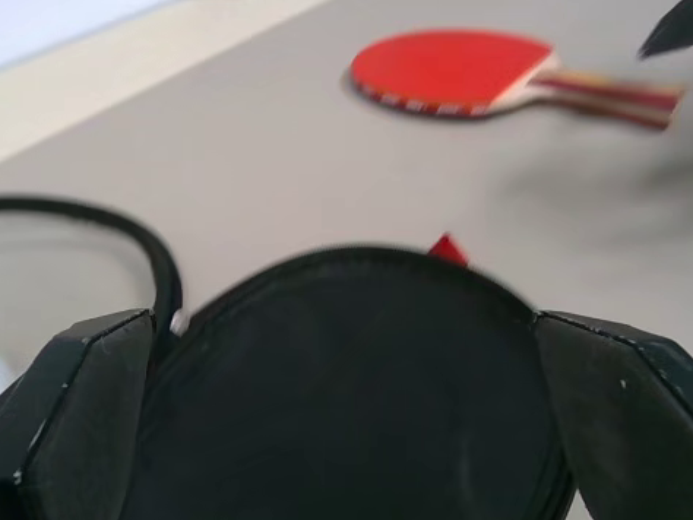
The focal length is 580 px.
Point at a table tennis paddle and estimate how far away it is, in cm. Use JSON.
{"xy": [436, 72], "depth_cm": 46.4}
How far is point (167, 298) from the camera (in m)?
0.292
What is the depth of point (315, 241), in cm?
33.0
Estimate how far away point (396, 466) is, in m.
0.219
